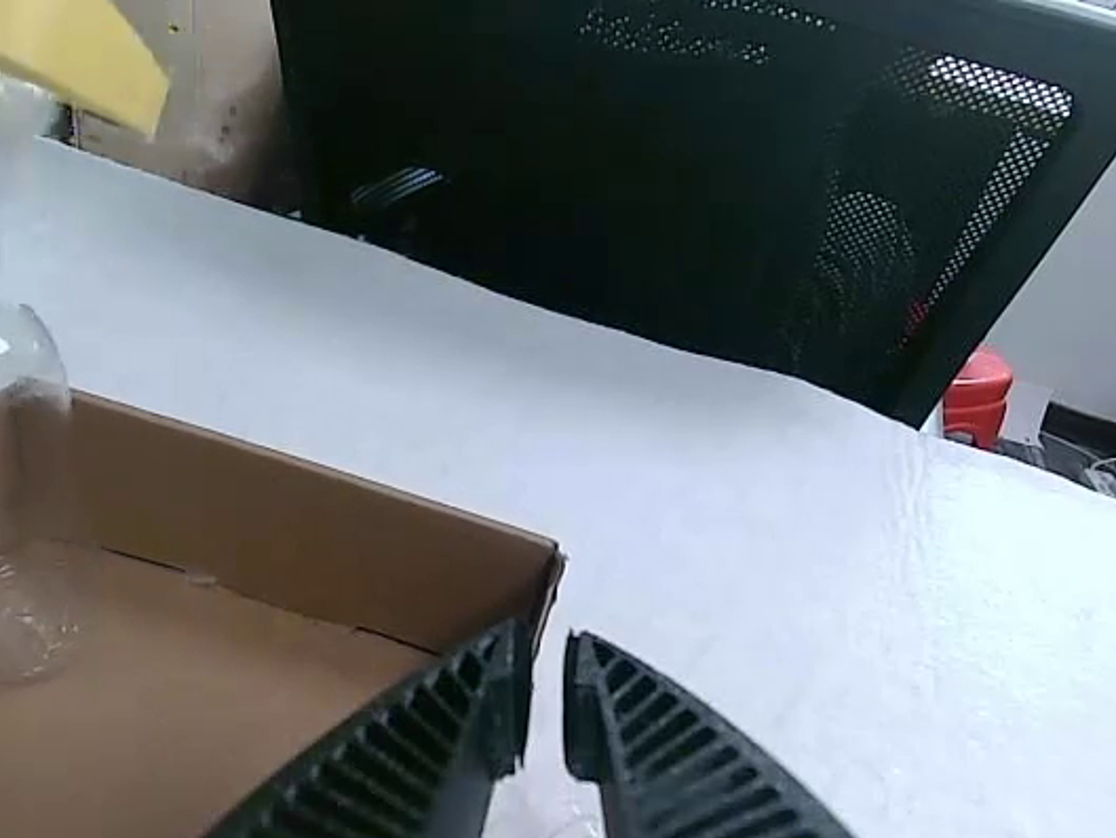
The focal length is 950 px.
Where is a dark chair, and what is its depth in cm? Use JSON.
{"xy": [745, 191], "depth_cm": 55.0}
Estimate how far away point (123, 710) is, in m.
0.244
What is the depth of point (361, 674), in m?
0.269
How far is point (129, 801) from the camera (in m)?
0.226
